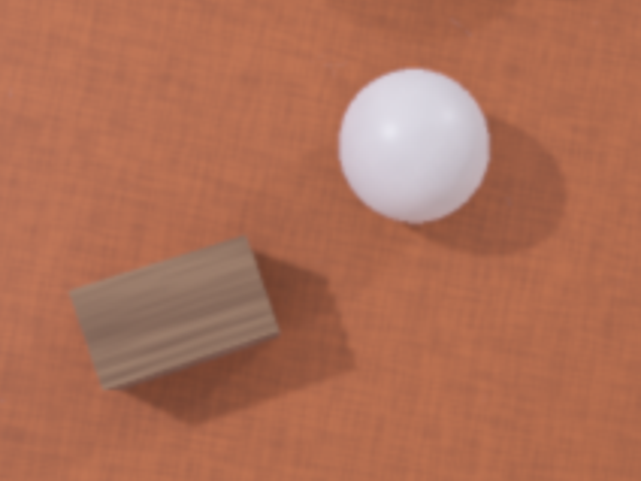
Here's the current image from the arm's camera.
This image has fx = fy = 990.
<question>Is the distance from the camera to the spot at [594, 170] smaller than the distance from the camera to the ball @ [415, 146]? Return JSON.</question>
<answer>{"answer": false}</answer>
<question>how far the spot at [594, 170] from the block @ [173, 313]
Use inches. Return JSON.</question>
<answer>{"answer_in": 8.4}</answer>
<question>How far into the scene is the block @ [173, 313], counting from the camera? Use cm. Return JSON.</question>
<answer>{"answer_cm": 42.2}</answer>
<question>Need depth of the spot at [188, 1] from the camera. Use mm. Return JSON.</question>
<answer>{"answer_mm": 487}</answer>
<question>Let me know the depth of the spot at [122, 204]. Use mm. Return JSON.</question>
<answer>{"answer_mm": 471}</answer>
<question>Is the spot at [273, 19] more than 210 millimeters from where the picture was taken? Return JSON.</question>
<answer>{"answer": true}</answer>
